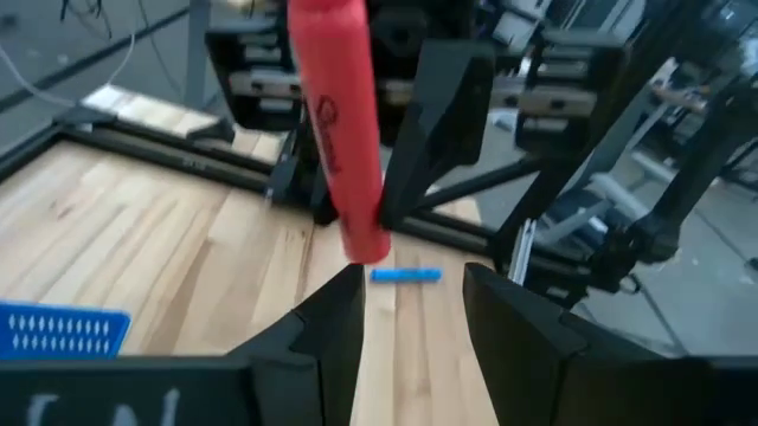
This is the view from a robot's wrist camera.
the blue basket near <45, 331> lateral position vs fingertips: left 0.318 m
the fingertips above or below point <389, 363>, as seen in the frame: above
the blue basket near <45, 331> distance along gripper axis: 0.191 m
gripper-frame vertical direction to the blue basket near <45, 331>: down
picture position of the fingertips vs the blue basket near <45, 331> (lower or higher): higher
